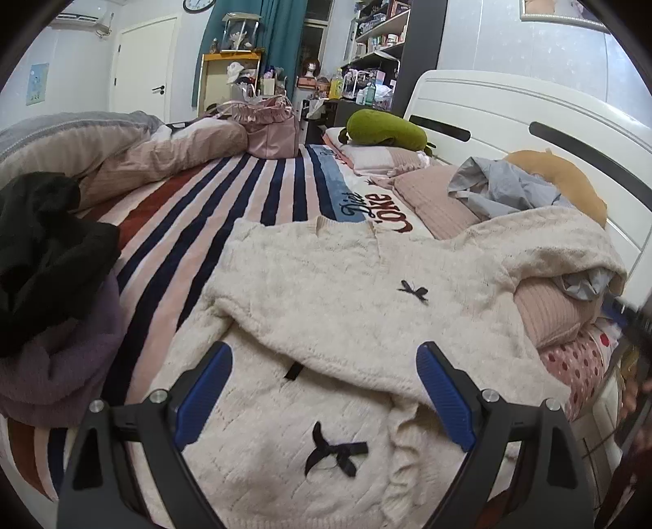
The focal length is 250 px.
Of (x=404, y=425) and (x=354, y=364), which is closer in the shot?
(x=404, y=425)

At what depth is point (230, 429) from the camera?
0.523ft

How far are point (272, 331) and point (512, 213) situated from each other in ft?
1.505

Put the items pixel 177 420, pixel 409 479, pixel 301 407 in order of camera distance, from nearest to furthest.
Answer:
pixel 177 420 < pixel 409 479 < pixel 301 407

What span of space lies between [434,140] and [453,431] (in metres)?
1.333

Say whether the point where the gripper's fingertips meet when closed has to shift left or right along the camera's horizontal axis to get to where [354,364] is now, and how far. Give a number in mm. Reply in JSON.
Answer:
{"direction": "right", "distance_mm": 23}

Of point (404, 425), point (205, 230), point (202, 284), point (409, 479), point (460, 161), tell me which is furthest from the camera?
point (460, 161)

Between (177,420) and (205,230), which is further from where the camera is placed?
(205,230)

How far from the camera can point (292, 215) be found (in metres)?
0.525

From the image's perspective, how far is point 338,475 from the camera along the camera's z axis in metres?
0.137

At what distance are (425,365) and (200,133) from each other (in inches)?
36.38

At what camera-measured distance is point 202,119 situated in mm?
733

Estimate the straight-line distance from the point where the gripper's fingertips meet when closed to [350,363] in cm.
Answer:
7.6

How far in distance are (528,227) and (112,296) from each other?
25.46 inches

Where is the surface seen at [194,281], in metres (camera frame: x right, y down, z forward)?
(-0.180, 0.009, 0.312)

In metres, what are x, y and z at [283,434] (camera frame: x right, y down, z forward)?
(-0.031, 0.118, 0.156)

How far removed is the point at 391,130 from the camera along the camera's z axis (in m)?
0.895

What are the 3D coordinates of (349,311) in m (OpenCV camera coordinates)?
(0.027, 0.042, 0.284)

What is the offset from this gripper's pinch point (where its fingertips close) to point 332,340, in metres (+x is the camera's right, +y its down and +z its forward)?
(0.007, 0.026, 0.096)

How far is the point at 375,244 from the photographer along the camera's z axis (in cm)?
45.2

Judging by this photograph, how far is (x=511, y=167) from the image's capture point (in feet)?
1.363

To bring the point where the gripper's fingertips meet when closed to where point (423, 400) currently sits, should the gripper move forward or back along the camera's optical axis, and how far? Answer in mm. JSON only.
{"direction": "forward", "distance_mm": 31}

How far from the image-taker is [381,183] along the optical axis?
0.770 m

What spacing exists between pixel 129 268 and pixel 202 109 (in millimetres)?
2831

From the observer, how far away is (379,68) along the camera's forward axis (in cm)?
161.8

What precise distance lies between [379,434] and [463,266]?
1.038 feet

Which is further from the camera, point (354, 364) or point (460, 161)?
point (460, 161)
